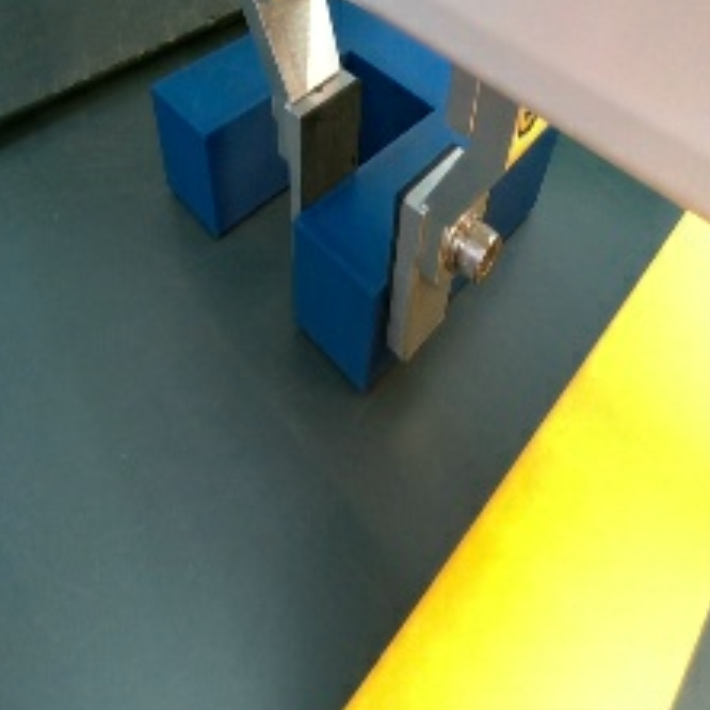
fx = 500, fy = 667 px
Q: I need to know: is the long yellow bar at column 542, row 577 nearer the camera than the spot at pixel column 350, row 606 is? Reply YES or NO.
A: YES.
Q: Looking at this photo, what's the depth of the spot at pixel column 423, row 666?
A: 7.9 cm.
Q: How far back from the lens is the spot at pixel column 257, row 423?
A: 14.2 cm.
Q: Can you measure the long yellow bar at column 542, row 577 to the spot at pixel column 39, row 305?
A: 15.5 cm.
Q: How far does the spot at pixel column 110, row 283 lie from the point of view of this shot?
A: 16.3 cm.
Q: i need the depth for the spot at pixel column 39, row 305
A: 15.5 cm.
